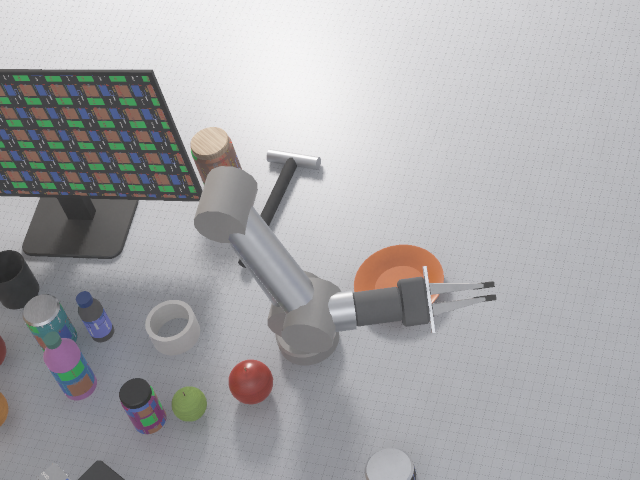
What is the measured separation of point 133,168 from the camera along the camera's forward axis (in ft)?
9.260

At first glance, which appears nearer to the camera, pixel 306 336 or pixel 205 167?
pixel 306 336

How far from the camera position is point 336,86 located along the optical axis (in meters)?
3.116

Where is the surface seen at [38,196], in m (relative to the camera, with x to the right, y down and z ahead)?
(-0.566, -0.087, 2.961)

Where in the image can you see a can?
[47,318]

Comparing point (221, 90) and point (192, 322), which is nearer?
point (192, 322)

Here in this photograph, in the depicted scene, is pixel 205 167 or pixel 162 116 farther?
pixel 205 167

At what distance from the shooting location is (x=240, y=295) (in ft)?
9.283

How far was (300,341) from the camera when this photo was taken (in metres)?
2.456

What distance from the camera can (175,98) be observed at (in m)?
3.190

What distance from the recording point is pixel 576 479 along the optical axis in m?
2.455

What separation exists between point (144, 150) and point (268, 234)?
1.475 ft

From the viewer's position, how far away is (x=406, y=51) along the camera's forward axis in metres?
3.138

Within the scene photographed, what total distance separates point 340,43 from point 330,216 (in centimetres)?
47.7

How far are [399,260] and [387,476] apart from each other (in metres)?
0.474

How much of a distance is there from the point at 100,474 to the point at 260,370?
342 millimetres

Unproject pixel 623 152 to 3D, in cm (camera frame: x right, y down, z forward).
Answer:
(58.8, -17.0, 285.6)

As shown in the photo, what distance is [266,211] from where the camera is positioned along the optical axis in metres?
2.911
